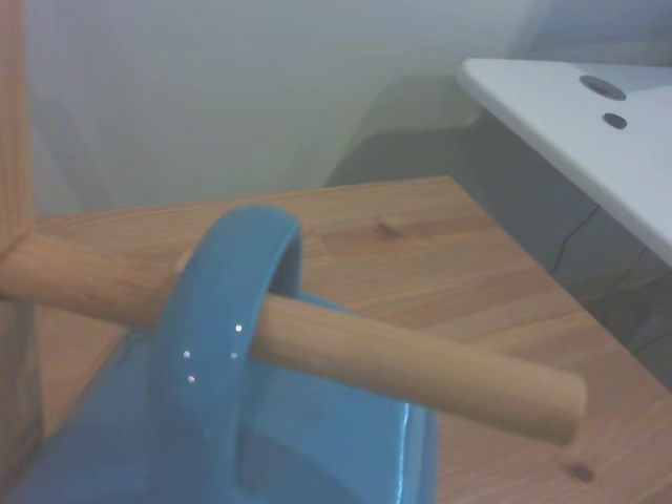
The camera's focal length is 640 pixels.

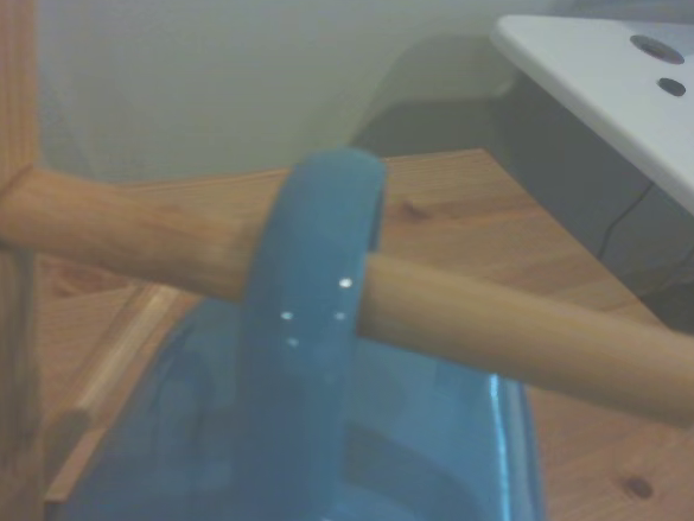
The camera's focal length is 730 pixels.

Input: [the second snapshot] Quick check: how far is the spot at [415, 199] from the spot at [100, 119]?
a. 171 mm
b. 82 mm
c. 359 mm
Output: c.
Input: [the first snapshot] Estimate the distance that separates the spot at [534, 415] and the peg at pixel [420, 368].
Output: 15 mm.
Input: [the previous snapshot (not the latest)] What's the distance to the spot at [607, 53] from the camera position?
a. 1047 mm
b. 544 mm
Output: a.
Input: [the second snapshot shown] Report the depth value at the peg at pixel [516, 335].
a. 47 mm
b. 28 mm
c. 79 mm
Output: c.
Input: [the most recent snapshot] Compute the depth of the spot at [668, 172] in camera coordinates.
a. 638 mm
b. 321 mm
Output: a.
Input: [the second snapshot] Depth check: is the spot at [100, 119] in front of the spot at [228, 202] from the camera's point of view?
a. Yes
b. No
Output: b.
